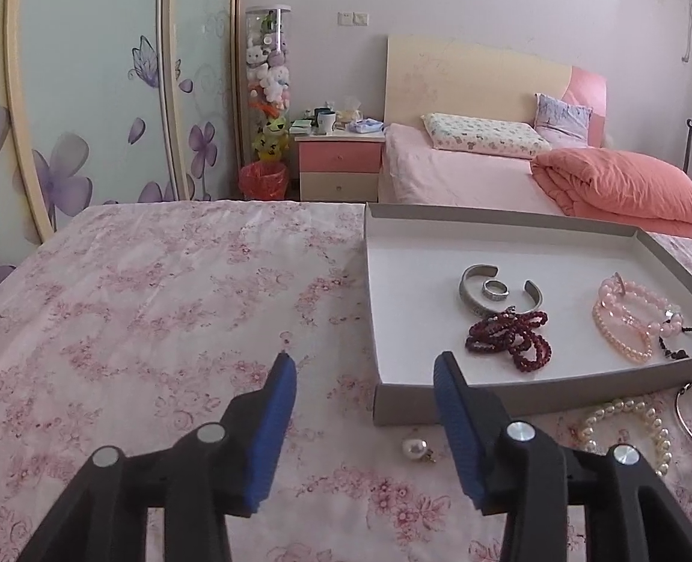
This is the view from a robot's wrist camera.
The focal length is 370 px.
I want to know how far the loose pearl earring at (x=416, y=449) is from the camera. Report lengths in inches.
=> 6.6 inches.
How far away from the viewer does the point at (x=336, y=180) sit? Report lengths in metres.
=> 1.930 metres.
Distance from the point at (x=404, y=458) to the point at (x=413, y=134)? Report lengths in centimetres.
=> 191.5 centimetres.
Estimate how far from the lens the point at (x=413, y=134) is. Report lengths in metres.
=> 1.841 metres.
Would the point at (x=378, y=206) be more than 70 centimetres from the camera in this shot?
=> No.
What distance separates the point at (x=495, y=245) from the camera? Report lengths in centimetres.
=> 33.7 centimetres.
